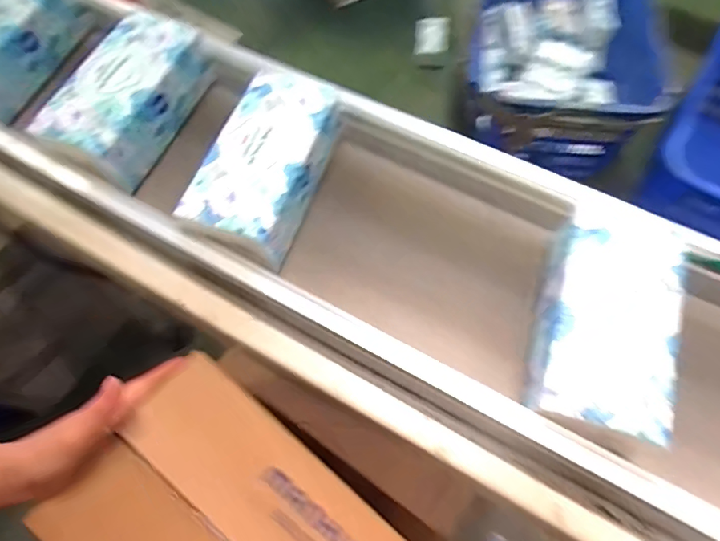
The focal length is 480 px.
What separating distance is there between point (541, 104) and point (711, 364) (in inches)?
35.52

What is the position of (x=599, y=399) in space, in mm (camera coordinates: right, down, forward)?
(169, 91, 339)

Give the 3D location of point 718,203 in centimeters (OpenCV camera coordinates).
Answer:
(80.9, -15.1, 108.4)

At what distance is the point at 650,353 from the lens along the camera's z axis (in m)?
0.35

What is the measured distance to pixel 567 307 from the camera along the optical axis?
0.37 metres

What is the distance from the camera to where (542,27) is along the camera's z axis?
4.364ft

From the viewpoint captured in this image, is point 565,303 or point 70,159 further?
point 70,159

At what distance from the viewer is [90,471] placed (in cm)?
38.3

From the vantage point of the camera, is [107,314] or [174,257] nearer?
[174,257]

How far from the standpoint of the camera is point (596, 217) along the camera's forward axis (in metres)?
0.40

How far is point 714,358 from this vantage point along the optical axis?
0.42m

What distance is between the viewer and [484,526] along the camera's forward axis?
117.7 centimetres

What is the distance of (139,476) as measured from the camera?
0.39 meters

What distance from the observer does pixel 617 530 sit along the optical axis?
0.36m

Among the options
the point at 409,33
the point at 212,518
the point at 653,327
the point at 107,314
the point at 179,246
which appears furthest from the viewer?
the point at 409,33

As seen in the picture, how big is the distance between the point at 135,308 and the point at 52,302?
0.568ft

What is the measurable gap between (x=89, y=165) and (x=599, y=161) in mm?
1319

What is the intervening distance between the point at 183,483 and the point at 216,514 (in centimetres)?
3.7

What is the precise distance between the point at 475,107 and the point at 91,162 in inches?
42.93

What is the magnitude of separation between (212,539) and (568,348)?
0.32m

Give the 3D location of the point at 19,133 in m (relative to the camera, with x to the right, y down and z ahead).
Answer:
(-0.318, -0.128, 0.450)

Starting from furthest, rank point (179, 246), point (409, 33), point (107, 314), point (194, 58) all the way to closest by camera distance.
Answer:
point (409, 33) > point (107, 314) > point (194, 58) > point (179, 246)

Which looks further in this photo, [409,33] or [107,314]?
[409,33]
